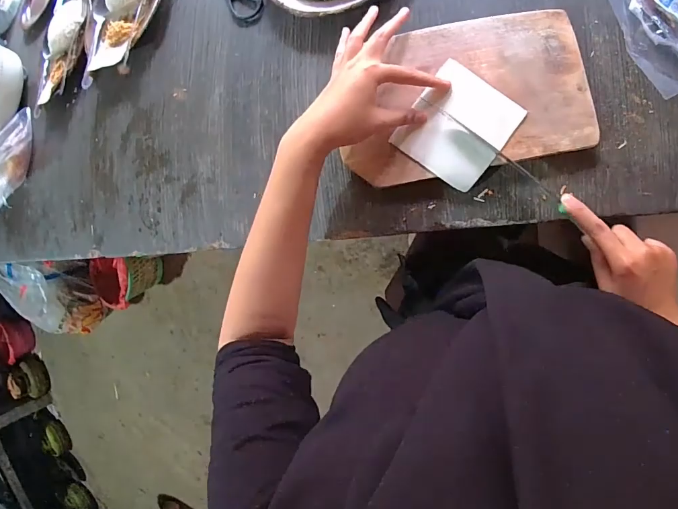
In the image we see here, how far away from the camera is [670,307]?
0.917ft

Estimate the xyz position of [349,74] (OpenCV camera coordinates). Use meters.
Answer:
(0.003, -0.162, 0.353)

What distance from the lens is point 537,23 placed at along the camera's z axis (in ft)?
1.125

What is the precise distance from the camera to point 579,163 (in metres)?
0.365

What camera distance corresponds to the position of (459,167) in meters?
0.387

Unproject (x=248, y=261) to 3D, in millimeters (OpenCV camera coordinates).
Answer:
(-85, 7, 376)

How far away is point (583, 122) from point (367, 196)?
0.782ft

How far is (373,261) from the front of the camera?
139.9cm

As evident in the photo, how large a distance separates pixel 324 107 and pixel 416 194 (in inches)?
5.26

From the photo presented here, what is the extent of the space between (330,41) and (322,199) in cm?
18.2

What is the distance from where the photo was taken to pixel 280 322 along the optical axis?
38.6 cm

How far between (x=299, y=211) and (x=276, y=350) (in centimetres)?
12.5

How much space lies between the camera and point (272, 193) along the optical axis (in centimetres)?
36.5

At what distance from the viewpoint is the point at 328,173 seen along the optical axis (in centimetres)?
44.5

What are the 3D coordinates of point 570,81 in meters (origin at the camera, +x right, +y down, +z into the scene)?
(0.225, -0.177, 0.340)

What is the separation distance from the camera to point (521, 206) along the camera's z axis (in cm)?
38.9
